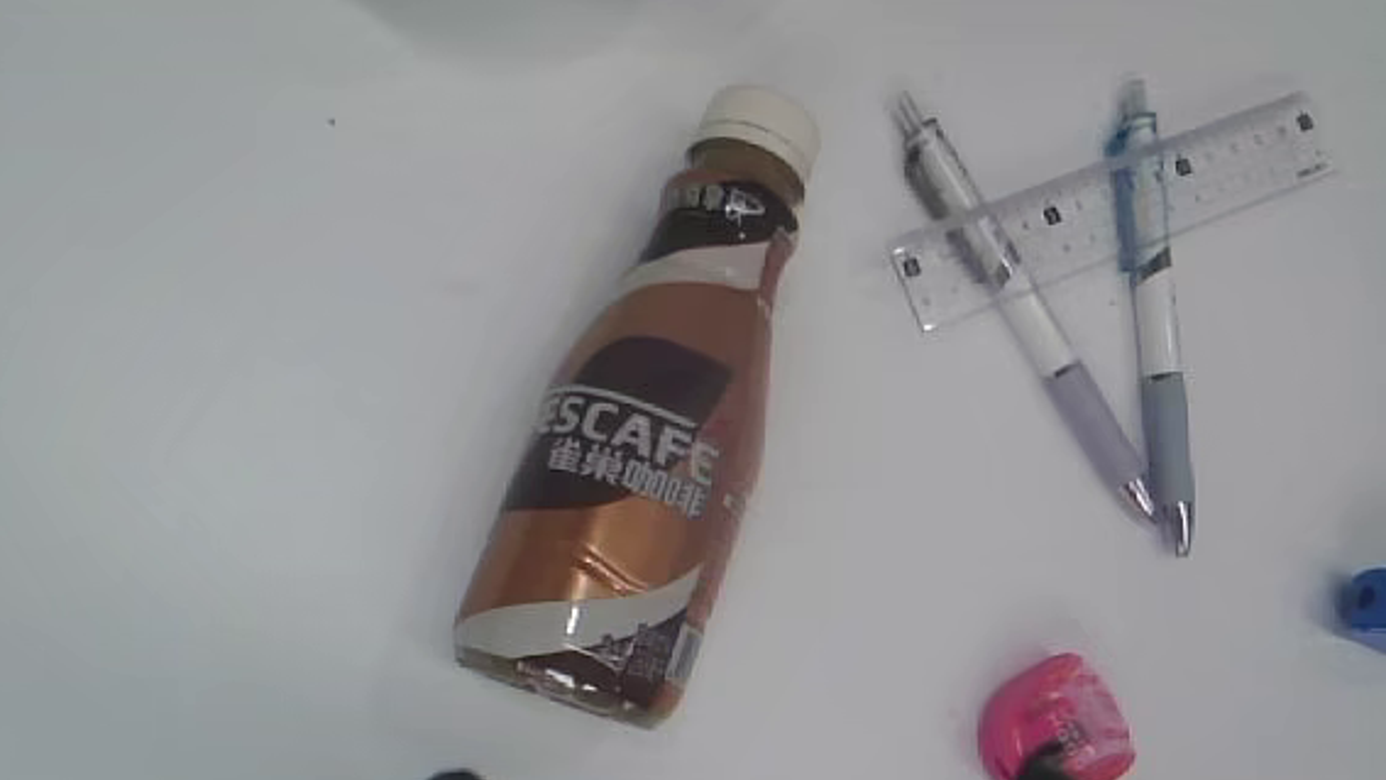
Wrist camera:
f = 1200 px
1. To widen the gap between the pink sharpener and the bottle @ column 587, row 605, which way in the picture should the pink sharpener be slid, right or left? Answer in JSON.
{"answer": "right"}
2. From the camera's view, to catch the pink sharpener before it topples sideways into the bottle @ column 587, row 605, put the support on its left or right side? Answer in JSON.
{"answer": "left"}
